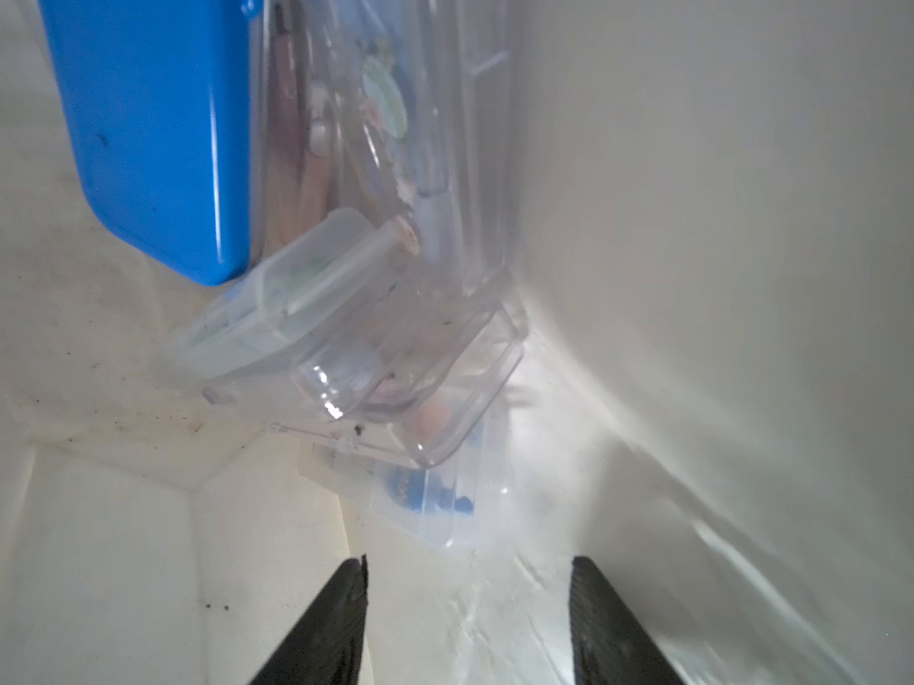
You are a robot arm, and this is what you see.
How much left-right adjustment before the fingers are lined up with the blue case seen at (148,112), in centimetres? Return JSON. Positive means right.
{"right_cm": -7.6}
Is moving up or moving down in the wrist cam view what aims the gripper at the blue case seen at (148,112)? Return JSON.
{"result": "up"}
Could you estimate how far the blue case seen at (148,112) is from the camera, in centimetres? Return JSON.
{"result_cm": 9.6}
